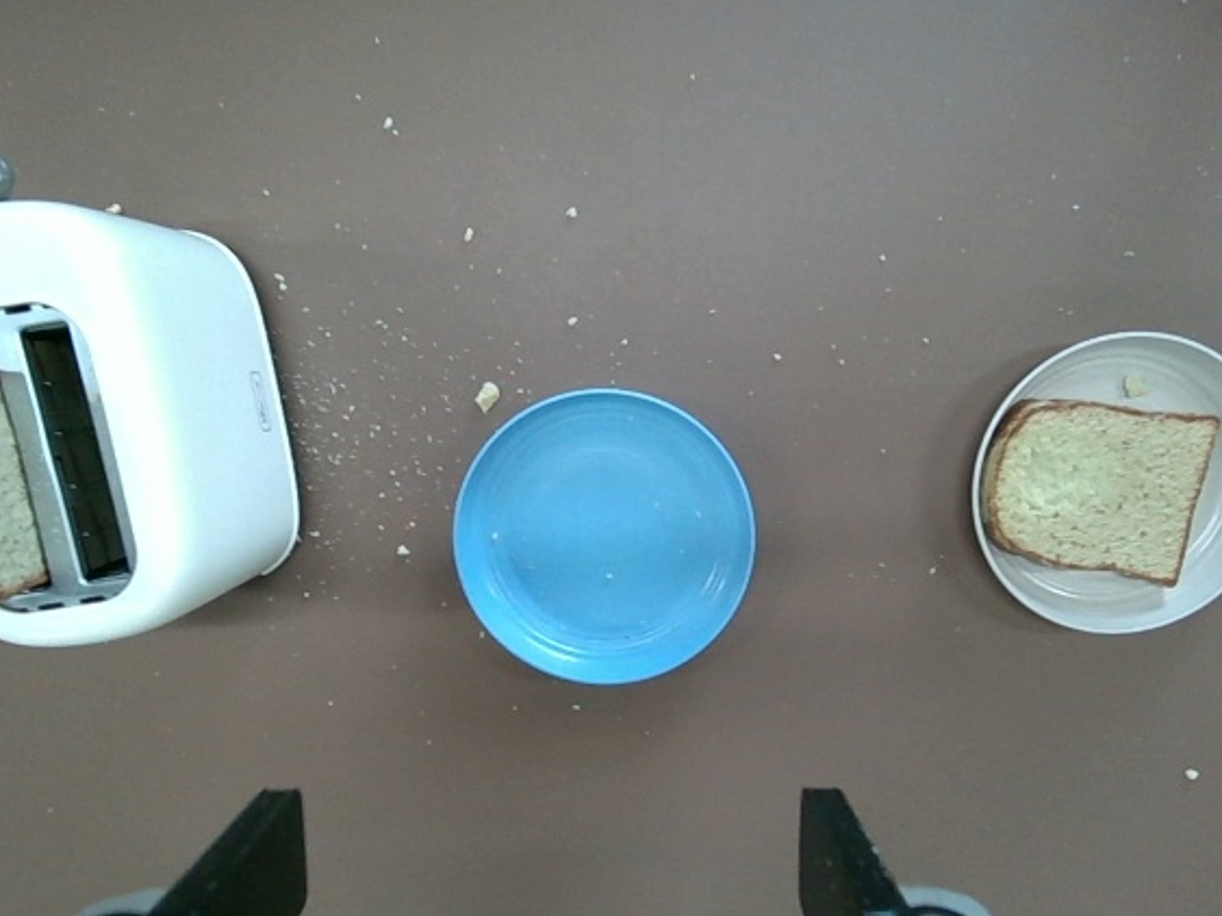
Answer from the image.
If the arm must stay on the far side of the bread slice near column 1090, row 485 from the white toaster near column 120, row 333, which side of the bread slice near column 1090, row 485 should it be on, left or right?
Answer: Right
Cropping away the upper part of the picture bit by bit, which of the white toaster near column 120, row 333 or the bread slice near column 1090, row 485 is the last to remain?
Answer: The bread slice
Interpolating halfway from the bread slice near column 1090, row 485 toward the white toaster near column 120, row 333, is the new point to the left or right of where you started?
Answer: Left
